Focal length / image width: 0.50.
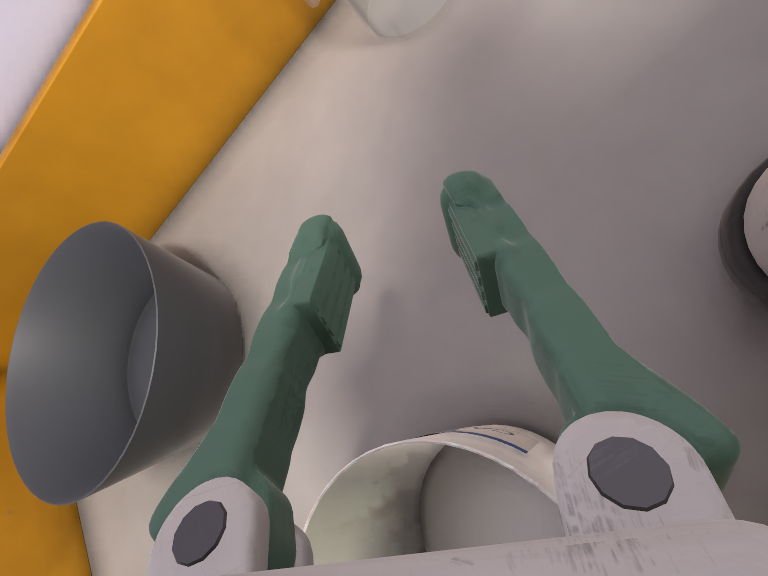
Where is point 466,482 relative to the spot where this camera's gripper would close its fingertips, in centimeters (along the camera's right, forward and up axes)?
(5.4, 14.8, -15.6)

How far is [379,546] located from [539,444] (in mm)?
118

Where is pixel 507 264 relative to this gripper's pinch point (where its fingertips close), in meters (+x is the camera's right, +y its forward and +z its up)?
(0.024, -0.043, -0.013)

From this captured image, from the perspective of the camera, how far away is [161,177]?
47.2 centimetres

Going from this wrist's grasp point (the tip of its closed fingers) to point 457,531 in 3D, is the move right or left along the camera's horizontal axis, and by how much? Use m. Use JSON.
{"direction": "right", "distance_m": 0.047}

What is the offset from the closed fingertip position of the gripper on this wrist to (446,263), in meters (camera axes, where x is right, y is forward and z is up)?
(0.046, 0.186, 0.002)

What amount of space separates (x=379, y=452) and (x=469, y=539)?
14.1 cm

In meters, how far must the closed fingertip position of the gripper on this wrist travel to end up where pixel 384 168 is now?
0.249

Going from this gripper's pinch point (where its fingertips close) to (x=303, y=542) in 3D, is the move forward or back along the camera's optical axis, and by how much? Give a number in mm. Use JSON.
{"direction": "back", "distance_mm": 58}

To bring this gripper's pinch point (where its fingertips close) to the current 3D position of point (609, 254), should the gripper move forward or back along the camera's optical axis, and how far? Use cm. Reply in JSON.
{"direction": "forward", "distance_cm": 13.2}

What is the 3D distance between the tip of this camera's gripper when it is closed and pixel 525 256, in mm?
53

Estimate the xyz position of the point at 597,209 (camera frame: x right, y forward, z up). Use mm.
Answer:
(147, 275, 54)

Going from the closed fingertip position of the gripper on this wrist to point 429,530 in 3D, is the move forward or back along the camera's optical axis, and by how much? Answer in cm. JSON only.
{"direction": "forward", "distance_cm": 15.4}

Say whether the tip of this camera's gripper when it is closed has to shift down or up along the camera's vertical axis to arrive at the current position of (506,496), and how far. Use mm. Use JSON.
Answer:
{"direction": "down", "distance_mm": 159}

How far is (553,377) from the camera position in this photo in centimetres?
7.5

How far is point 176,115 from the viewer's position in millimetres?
431

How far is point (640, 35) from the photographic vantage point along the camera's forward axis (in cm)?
28.1

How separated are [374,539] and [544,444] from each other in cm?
11.9

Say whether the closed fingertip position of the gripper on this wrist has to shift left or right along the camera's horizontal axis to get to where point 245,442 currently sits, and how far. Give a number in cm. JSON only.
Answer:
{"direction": "left", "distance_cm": 3.2}

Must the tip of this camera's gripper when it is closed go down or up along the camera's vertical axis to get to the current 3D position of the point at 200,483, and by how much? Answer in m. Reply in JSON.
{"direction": "down", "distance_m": 0.055}
